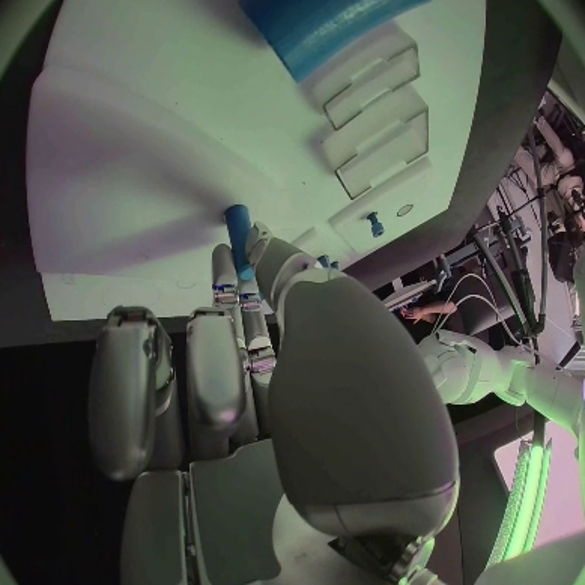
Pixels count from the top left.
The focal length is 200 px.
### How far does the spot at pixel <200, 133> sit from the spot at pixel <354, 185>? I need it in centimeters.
about 10.2 centimetres

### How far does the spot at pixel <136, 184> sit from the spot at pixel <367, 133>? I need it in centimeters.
about 13.2 centimetres

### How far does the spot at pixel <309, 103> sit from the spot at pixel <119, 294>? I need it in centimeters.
about 20.6 centimetres

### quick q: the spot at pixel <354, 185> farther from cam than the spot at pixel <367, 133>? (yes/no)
yes

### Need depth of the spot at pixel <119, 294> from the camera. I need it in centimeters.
about 15.6 centimetres

